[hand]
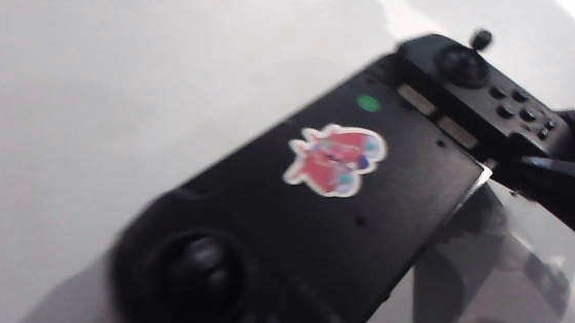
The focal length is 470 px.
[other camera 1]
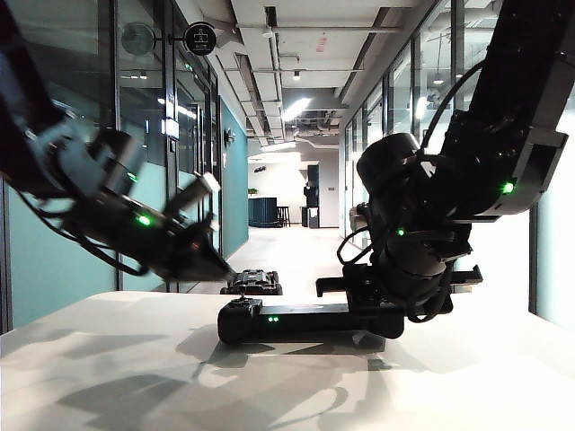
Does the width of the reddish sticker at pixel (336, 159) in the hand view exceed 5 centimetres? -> nope
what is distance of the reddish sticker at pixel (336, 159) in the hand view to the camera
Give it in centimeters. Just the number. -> 20.1
